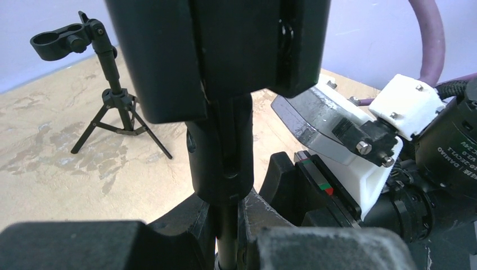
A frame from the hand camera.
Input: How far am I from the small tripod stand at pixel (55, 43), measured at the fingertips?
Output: approx 25.3 cm
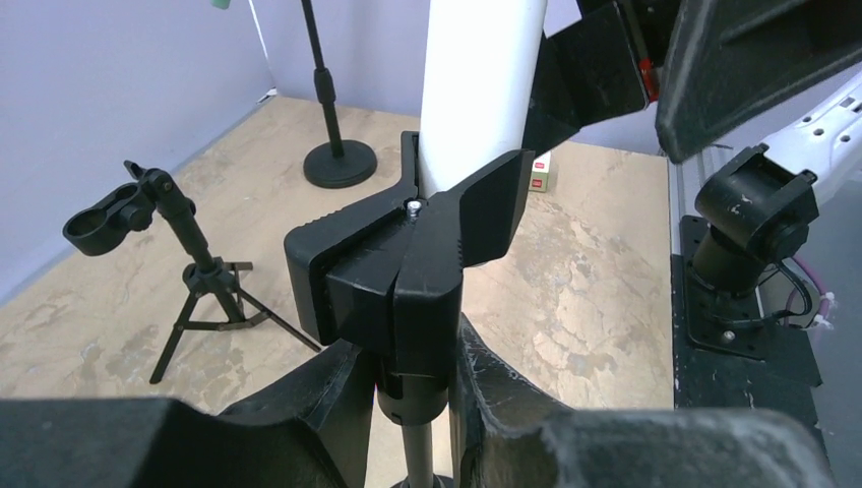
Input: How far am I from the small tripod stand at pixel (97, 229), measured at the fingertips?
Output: approx 25.7 cm
